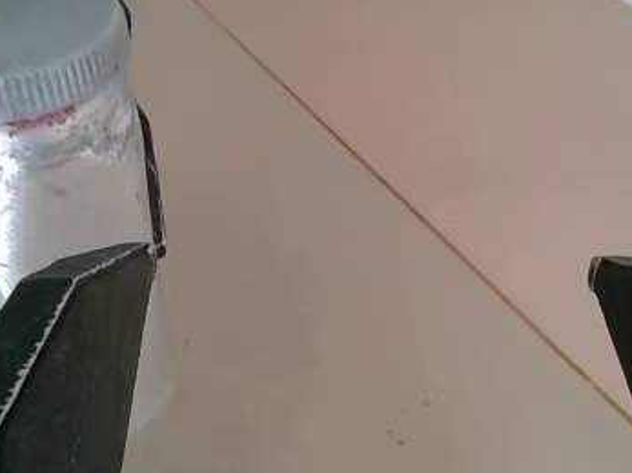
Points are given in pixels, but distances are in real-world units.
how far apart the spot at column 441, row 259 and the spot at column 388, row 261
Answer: About 2.9 cm apart.
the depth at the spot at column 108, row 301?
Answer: I'd estimate 8.3 cm.
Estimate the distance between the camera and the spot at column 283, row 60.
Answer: Depth: 56.6 cm.
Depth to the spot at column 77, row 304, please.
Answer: It's 7.4 cm away.
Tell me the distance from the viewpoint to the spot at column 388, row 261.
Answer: Estimated at 39.1 cm.
